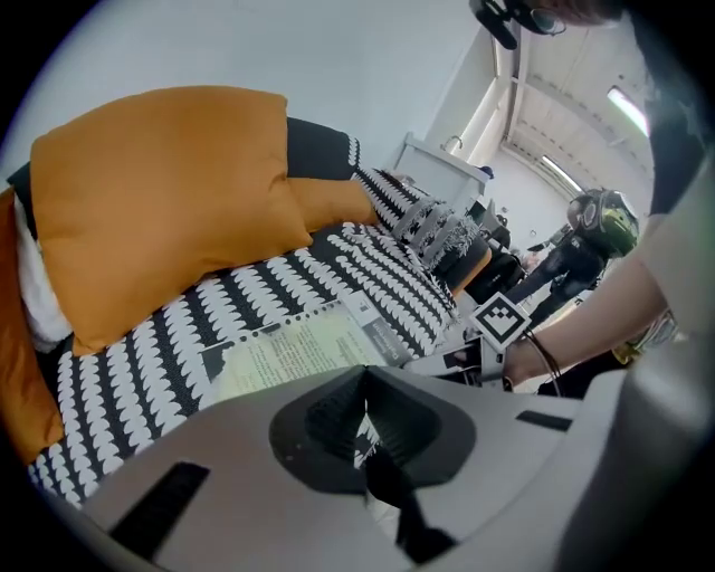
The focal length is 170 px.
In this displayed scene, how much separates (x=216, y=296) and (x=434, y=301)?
48.5 cm

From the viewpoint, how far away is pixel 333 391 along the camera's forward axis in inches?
2.96

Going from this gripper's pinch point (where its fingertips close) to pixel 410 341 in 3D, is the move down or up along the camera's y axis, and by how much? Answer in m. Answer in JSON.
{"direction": "down", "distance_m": 0.059}

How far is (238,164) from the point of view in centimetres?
19.4

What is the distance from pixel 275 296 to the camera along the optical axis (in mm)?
265

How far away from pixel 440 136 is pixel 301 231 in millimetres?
1460

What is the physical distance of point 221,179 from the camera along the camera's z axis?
18.1cm

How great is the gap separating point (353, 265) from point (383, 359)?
0.22 m

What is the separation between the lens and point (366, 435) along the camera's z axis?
18.5 cm

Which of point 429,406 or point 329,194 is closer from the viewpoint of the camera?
point 429,406

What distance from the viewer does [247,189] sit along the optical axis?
0.695ft

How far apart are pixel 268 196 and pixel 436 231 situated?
0.46 m

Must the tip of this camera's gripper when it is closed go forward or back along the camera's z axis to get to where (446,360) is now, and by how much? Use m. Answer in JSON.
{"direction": "forward", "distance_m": 0.095}

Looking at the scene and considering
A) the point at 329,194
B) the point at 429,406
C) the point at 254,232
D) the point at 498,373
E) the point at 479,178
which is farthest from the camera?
the point at 479,178

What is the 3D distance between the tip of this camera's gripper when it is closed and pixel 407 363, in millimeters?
156

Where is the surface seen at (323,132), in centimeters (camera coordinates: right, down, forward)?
(-11.4, -49.3, 42.7)

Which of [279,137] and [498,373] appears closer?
[498,373]

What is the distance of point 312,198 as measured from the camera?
1.309 ft

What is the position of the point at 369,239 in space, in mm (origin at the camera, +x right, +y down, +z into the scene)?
(30, -133, 482)

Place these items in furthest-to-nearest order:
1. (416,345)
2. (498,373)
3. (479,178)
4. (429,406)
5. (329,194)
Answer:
(479,178), (329,194), (416,345), (498,373), (429,406)

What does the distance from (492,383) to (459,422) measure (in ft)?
0.65

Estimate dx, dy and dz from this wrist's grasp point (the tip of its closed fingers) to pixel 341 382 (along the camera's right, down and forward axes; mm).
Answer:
(-18, 0, -25)

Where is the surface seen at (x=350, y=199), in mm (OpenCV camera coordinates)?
(-27, -266, 490)

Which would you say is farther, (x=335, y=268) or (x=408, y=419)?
(x=335, y=268)

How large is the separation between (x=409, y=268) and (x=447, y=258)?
0.13m

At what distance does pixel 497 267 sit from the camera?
1.18m

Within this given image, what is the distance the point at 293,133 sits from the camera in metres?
0.36
